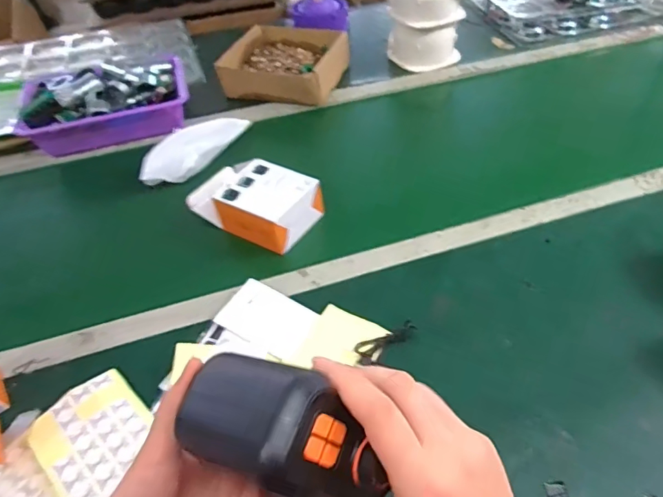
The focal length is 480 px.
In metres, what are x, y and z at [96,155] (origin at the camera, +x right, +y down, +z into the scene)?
(-0.421, -0.168, 0.903)

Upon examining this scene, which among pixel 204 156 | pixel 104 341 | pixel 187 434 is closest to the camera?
pixel 187 434

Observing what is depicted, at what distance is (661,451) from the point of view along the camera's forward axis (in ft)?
1.371

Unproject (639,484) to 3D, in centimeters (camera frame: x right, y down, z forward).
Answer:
(27.6, 21.1, 40.4)

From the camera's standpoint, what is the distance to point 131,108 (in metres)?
0.859

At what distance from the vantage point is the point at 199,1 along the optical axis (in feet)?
7.895

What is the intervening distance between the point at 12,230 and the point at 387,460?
3.402ft

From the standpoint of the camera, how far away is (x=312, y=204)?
68.3cm

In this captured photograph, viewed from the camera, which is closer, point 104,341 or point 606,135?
point 104,341

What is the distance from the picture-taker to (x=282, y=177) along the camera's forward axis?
0.681 metres

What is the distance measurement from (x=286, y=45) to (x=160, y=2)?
165.4 cm

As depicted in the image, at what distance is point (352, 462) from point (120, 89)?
0.841m

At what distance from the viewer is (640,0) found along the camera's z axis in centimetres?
107.4

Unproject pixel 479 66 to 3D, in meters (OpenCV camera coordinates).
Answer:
(0.315, -0.386, 0.989)

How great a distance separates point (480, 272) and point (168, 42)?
38.40 inches

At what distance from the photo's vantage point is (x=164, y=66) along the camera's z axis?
3.102 feet

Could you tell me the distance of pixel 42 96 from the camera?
863mm

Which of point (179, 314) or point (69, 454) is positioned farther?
point (179, 314)

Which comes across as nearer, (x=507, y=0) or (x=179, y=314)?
(x=179, y=314)

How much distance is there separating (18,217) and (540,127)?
1.162m

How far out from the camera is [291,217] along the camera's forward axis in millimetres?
650

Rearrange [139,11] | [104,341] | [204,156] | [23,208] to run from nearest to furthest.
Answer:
1. [104,341]
2. [204,156]
3. [23,208]
4. [139,11]

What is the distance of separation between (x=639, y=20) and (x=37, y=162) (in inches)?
52.24
